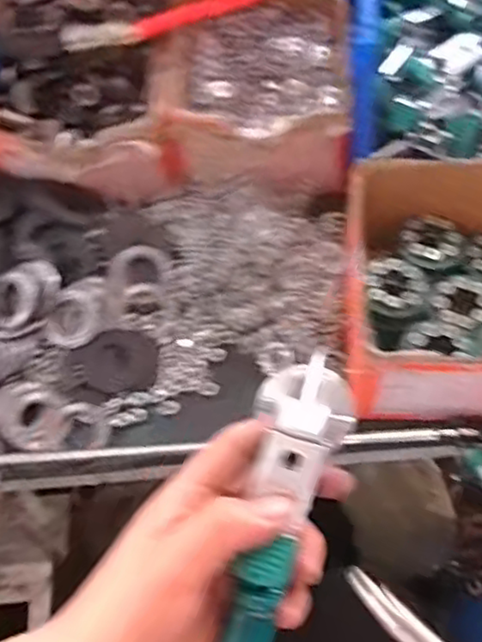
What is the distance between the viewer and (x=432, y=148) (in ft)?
1.603

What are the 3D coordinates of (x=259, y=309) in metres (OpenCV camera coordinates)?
(0.014, -0.006, 0.466)

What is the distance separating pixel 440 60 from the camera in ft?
1.722

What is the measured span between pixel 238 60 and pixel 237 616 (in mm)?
435

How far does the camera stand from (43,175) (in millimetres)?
503

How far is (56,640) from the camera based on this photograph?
0.264 meters

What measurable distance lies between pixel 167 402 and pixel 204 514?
19.6cm

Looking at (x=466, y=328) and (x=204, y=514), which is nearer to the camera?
(x=204, y=514)

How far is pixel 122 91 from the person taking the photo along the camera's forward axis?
543 millimetres

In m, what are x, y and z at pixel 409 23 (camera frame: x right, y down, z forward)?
(0.126, -0.215, 0.529)

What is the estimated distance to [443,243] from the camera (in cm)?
46.7

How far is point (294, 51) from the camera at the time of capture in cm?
57.2

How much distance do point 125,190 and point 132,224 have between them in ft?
0.140

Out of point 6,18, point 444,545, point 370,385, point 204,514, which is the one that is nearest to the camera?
point 204,514

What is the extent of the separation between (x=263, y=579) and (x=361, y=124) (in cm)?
33.6

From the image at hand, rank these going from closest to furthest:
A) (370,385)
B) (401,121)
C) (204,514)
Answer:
(204,514), (370,385), (401,121)

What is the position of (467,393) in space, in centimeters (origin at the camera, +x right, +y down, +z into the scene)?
(14.6, 4.7, 42.1)

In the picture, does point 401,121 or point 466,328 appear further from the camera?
point 401,121

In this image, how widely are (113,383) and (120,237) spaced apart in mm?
109

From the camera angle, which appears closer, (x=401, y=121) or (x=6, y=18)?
(x=401, y=121)

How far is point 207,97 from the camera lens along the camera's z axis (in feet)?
1.808

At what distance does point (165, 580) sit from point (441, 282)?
0.295 metres

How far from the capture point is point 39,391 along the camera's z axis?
1.487ft
